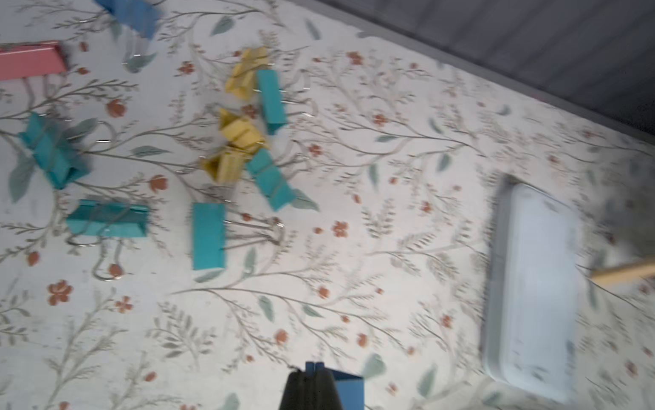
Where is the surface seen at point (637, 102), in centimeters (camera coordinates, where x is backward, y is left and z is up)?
(-48.8, -47.3, 14.5)

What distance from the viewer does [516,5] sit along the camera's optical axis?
1.220 feet

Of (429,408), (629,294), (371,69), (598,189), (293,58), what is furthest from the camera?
(598,189)

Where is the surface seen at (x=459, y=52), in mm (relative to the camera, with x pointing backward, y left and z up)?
(-435, -184, 201)

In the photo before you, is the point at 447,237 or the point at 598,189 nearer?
the point at 447,237

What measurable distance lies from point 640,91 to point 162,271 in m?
0.68

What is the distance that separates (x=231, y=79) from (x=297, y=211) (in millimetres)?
138

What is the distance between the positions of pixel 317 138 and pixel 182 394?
247 mm

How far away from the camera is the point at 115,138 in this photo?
0.24 meters

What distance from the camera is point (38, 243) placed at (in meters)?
0.20

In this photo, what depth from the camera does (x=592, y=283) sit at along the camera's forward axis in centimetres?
38.3

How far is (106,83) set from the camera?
0.812ft

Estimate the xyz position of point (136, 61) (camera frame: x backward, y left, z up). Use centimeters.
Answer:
(-26.1, 18.0, 12.5)

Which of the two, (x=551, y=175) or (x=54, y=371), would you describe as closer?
(x=54, y=371)

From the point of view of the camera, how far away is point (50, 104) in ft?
0.75

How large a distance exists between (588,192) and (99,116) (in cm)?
58.9

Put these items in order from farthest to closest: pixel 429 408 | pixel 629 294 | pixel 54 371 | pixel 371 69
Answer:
pixel 629 294 > pixel 371 69 > pixel 429 408 > pixel 54 371

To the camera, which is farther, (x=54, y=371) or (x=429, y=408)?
(x=429, y=408)

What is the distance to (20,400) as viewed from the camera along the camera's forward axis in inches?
6.79

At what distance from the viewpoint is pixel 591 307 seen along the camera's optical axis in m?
0.37

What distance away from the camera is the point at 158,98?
0.26 m

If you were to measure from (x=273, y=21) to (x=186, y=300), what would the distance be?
287 mm

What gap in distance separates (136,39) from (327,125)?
0.650ft
